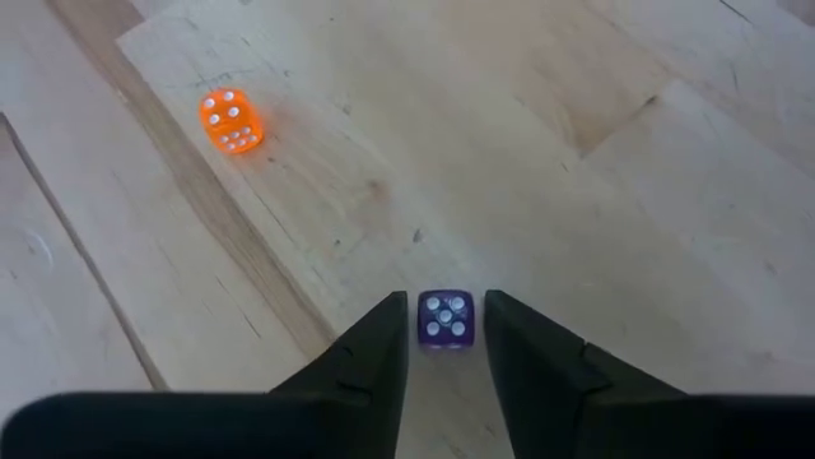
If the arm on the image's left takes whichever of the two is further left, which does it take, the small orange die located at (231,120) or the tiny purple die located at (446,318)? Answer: the small orange die
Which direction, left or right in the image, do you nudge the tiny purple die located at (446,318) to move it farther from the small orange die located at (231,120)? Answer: right
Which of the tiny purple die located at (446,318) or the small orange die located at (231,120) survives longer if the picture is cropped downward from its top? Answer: the tiny purple die
